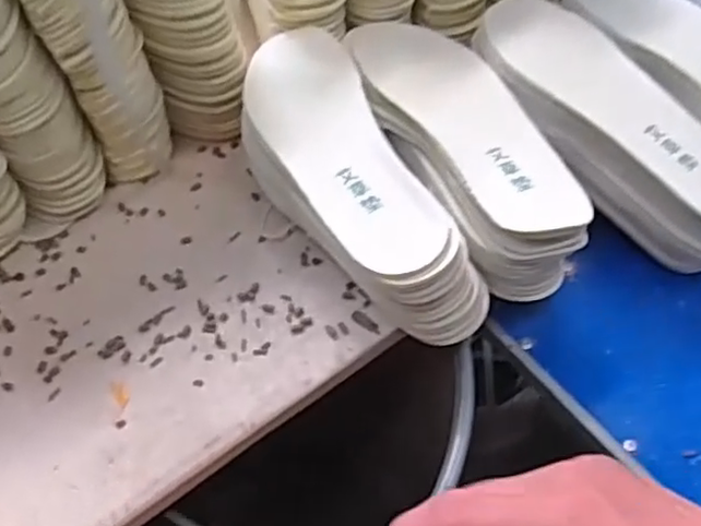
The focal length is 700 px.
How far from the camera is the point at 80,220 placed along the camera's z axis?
0.549 meters

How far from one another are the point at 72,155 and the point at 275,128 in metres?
0.155

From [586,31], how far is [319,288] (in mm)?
279

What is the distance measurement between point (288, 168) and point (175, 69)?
131mm

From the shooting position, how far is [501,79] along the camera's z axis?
0.529 metres

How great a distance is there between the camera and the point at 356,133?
0.482m

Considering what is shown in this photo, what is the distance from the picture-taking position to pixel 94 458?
1.400 ft

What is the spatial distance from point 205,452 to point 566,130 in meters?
0.337

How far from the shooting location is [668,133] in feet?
1.607

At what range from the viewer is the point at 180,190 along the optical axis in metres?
0.568

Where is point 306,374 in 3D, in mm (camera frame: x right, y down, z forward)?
(-29, 74, 459)

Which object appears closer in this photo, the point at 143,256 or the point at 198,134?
the point at 143,256

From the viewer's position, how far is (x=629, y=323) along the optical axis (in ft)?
1.678

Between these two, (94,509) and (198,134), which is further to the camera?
(198,134)

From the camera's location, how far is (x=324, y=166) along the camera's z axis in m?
0.467

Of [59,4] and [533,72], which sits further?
[533,72]

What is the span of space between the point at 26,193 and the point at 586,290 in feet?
1.420

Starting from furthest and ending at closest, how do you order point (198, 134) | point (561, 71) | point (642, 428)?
point (198, 134) → point (561, 71) → point (642, 428)

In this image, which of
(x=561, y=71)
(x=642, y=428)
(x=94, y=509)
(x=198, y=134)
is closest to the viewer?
(x=94, y=509)

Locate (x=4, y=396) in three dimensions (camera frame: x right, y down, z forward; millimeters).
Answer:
(-227, 88, 459)

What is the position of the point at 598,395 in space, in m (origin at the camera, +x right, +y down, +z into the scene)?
(0.171, 0.091, 0.481)

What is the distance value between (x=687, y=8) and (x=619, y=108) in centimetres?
14.9

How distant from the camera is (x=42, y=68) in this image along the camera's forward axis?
0.460 metres
